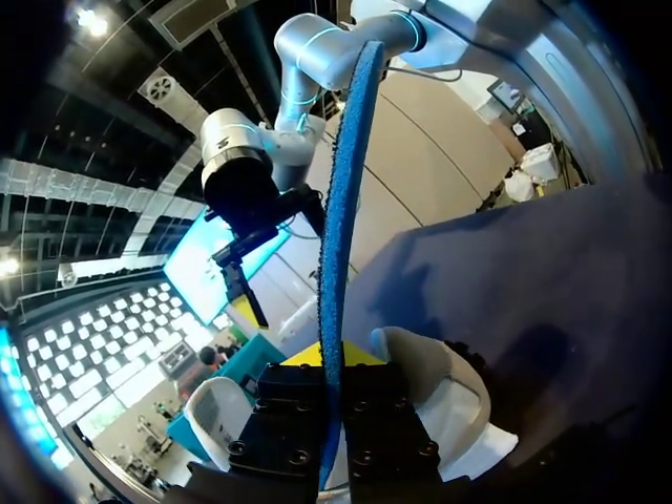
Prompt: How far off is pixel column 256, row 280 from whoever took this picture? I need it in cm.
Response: It's about 230.6 cm away.

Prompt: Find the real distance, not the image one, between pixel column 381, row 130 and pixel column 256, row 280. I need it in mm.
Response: Looks like 2088 mm.

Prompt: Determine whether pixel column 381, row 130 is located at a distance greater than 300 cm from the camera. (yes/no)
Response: No.

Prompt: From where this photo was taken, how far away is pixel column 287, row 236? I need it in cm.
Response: Approximately 153.0 cm.

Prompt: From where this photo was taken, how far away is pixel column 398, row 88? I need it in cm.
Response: Estimated at 190.3 cm.

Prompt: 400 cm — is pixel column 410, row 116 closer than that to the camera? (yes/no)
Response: Yes.

